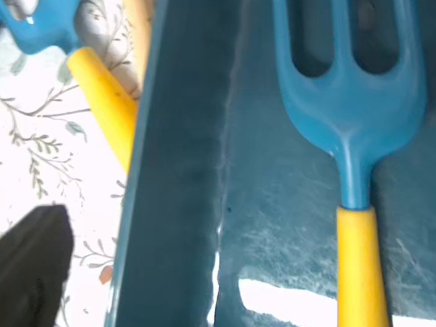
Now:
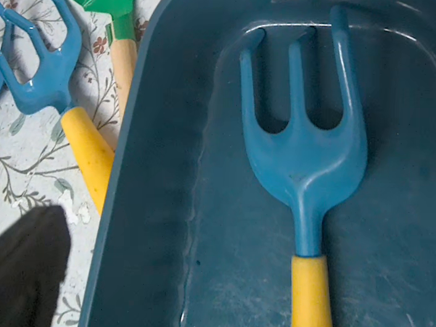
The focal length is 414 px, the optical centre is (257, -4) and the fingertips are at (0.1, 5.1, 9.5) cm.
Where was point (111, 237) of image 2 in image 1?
[141, 188]
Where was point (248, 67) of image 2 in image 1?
[282, 4]
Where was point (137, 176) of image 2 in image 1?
[163, 124]
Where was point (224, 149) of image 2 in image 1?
[254, 92]
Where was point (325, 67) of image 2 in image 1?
[376, 5]
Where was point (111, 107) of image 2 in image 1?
[122, 46]
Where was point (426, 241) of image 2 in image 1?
out of view
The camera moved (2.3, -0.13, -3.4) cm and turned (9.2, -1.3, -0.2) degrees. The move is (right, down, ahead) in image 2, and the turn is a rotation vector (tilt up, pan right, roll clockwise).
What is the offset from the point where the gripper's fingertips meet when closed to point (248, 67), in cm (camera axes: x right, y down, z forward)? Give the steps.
Match in image 1: (282, 4)
Lens distortion: small
Corrected for the turn = (282, 4) rotated by (-9.2, 1.3, 0.2) degrees = (292, 71)
Parallax in x = 292 - 248 = 44 px
Pixels from centre = 292 - 257 = 35 px
Depth = (focal length * move right - pixels from centre * move ahead) / parallax = (414 * 2.3 - 35 * (-3.4)) / 44 = (952.2 - (-119)) / 44 = 1071.2 / 44 = 24.3 cm
Right of the camera: about -0.5 cm
Down from the camera: about 3.9 cm
Offset = (right, down, depth) - fingertips = (-0.5, 3.9, 24.3) - (0.1, 5.1, 9.5) = (-0.6, -1.2, 14.8) cm
Would closing now pinch that exact spot? no
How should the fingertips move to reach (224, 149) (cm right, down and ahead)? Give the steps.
Match in image 1: (254, 92)
Lens distortion: small
Corrected for the turn = (254, 92) rotated by (-9.2, 1.3, 0.2) degrees = (263, 165)
Parallax in x = 263 - 224 = 39 px
Pixels from centre = 263 - 257 = 6 px
Depth = (focal length * move right - pixels from centre * move ahead) / parallax = (414 * 2.3 - 6 * (-3.4)) / 39 = (952.2 - (-20.4)) / 39 = 972.6 / 39 = 24.9 cm
Right of the camera: about -2.0 cm
Down from the camera: about 8.5 cm
Offset = (right, down, depth) - fingertips = (-2.0, 8.5, 24.9) - (0.1, 5.1, 9.5) = (-2.1, 3.4, 15.4) cm
Would closing now pinch that exact spot? no
